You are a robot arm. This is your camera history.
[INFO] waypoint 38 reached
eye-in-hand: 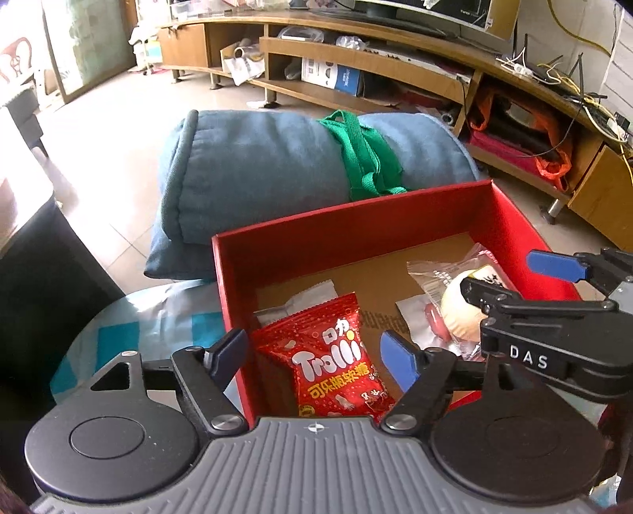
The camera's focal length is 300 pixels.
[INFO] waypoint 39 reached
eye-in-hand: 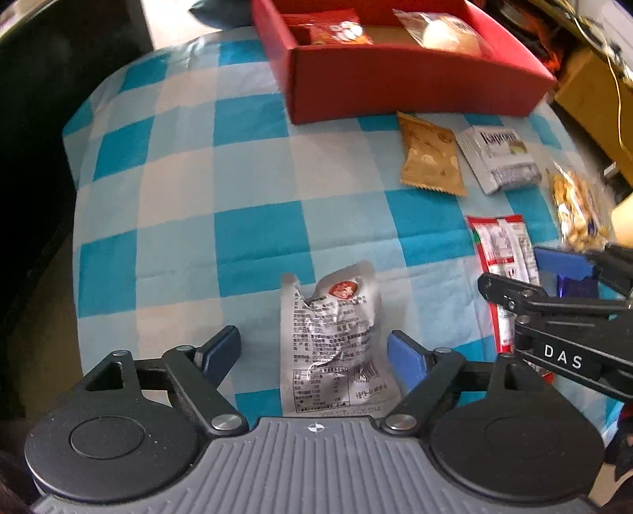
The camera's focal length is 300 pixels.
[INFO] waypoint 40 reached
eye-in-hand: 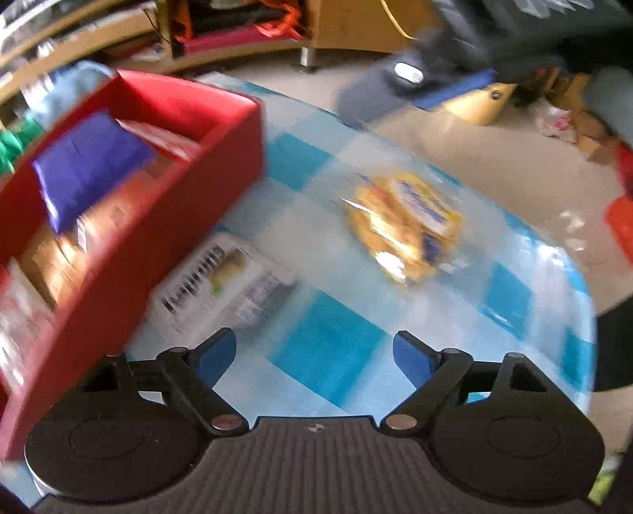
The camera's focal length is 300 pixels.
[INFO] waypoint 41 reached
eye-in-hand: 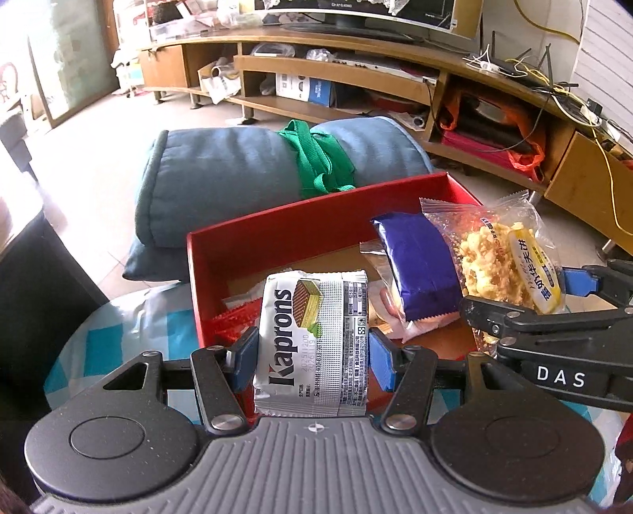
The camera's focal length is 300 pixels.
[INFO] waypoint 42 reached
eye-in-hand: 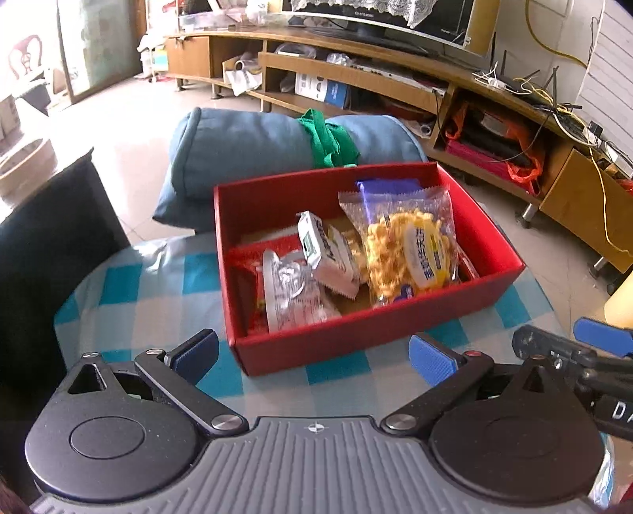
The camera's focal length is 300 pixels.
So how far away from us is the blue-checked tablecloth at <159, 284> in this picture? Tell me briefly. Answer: Roughly 28.8 cm.
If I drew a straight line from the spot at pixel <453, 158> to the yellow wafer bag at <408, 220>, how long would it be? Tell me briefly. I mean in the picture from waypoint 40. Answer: Straight line: 66.6 cm.
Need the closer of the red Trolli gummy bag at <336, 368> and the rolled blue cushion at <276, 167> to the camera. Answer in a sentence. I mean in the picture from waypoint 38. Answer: The red Trolli gummy bag is closer.
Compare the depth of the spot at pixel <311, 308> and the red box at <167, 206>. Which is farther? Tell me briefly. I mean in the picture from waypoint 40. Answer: The spot at pixel <311, 308>, I'd say.
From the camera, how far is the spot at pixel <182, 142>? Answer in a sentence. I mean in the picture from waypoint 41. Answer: It's roughly 29.5 cm from the lens.
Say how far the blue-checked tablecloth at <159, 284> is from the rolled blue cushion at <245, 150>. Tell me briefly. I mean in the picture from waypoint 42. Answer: ~17.9 cm
